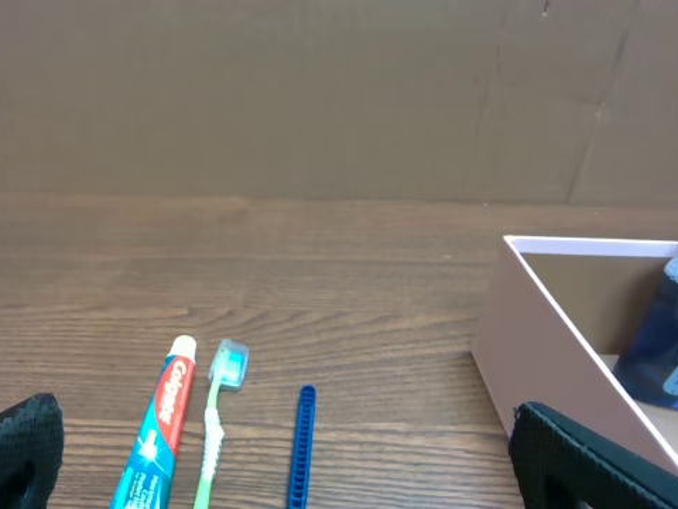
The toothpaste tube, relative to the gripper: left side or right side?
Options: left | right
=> left
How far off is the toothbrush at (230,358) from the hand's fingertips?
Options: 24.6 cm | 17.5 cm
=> 24.6 cm
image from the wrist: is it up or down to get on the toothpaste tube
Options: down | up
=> down
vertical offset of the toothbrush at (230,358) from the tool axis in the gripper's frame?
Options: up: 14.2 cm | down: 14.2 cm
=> down: 14.2 cm
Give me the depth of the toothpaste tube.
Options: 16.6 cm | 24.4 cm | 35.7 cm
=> 24.4 cm
